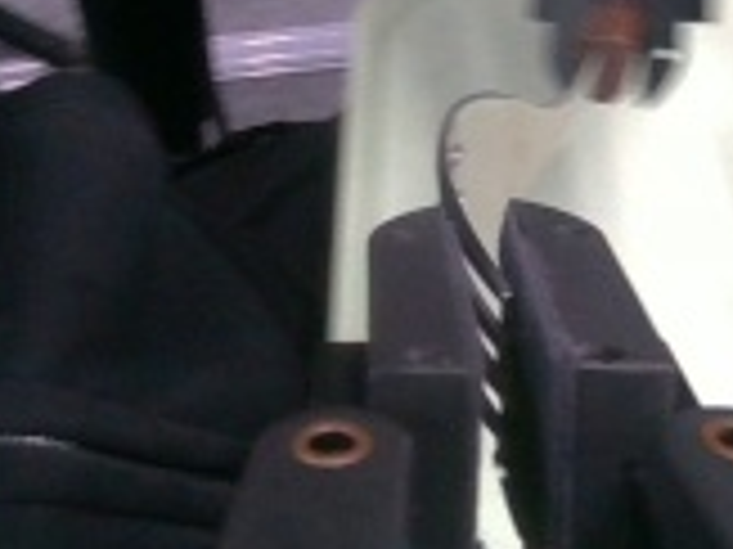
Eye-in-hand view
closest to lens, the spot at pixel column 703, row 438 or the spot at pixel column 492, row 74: The spot at pixel column 703, row 438
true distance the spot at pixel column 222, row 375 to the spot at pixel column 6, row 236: 74 mm
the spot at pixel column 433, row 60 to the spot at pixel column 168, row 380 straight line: 143 mm
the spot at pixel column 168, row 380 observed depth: 261 mm
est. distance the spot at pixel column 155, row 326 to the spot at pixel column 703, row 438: 217 mm
